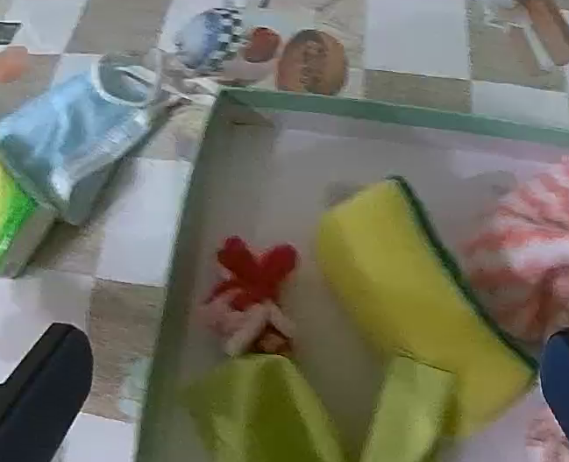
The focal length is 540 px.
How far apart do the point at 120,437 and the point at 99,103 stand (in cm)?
16.7

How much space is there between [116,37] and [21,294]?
0.535 feet

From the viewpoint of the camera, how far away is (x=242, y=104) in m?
0.258

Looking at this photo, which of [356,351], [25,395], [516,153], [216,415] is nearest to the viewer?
[25,395]

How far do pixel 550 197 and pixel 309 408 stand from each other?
14.8 cm

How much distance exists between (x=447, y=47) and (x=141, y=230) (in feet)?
0.652

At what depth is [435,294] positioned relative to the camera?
6.72 inches

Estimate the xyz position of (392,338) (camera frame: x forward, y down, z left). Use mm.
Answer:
(177, 37, -36)

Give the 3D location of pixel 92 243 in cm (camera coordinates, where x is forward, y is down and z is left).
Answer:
(26.0, 0.8, 9.6)

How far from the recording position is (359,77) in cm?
28.6

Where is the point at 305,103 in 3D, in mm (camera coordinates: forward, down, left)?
(251, -60, -10)

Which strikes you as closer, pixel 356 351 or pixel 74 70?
pixel 356 351

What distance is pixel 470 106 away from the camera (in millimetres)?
279

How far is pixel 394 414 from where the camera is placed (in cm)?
16.4

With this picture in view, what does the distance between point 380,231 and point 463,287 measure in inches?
1.32

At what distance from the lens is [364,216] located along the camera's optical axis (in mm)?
181

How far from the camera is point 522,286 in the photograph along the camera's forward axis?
0.205m

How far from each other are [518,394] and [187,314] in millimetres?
144

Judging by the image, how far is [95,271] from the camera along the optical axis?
0.836 ft

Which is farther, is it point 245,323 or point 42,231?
point 42,231

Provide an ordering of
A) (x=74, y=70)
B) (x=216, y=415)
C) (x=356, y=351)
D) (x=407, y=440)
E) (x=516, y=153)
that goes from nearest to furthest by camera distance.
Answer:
(x=407, y=440) → (x=216, y=415) → (x=356, y=351) → (x=516, y=153) → (x=74, y=70)

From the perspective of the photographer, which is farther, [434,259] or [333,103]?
[333,103]

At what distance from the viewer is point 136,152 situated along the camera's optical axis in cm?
27.6
